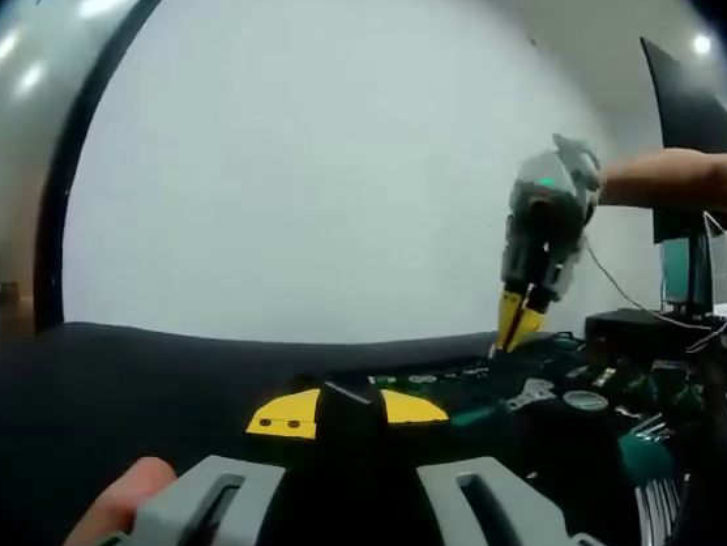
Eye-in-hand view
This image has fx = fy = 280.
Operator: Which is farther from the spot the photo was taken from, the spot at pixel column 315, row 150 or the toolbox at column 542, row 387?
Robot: the spot at pixel column 315, row 150
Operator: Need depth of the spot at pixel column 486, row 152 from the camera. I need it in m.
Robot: 0.699 meters
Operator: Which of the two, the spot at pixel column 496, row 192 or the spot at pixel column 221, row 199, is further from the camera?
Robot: the spot at pixel column 496, row 192
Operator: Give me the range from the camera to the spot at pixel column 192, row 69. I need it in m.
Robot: 0.387 meters
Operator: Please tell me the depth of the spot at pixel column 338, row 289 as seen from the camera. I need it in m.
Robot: 0.548 meters
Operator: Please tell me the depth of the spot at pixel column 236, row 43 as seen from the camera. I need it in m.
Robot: 0.416 meters
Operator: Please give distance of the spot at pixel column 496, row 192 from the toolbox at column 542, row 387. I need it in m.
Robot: 0.625 meters
